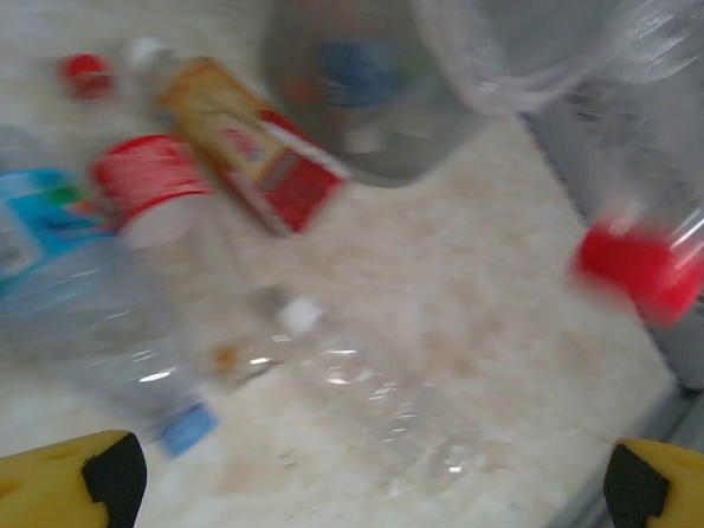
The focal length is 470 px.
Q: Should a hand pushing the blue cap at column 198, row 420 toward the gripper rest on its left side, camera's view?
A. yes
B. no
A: A.
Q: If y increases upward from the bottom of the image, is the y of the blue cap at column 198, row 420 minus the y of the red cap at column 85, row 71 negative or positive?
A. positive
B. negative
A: B.
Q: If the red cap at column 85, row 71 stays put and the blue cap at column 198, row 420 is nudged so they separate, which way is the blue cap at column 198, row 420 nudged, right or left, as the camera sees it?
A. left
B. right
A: B.
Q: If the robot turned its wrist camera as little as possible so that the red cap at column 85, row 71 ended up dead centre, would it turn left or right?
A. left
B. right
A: A.
